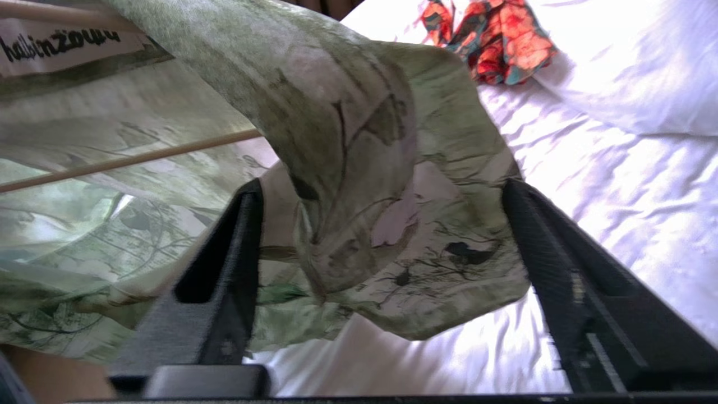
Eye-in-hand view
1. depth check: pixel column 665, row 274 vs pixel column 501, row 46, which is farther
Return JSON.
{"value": "pixel column 501, row 46"}
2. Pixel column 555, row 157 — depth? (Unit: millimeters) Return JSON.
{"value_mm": 795}
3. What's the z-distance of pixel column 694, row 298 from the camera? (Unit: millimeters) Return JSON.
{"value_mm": 641}
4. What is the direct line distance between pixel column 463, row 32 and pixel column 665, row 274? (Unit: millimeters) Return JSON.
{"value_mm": 673}
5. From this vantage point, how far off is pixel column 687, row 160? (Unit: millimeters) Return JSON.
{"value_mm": 747}
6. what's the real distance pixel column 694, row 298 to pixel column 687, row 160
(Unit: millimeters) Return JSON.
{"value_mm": 295}
